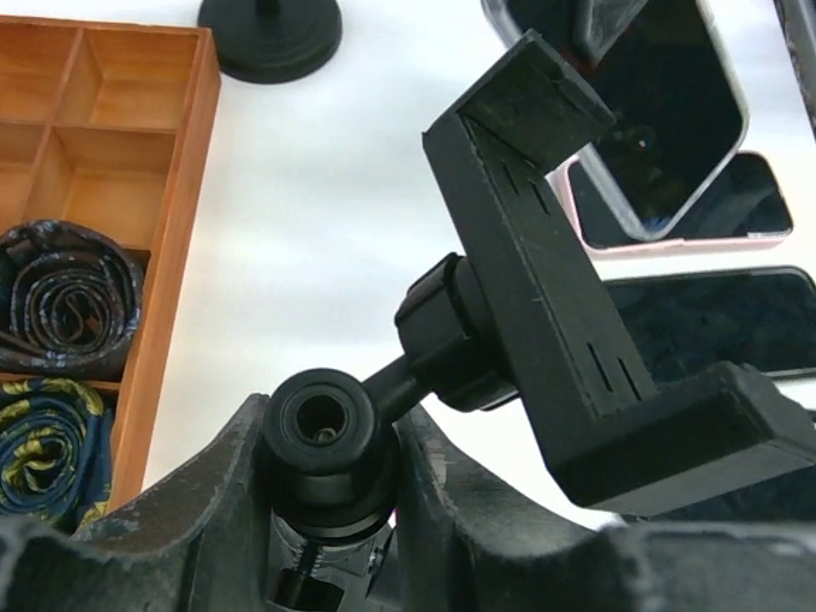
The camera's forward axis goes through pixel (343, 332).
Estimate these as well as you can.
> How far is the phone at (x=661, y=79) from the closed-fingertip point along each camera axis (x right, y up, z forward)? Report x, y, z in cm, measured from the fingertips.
[13.8, 12.7, 11.0]
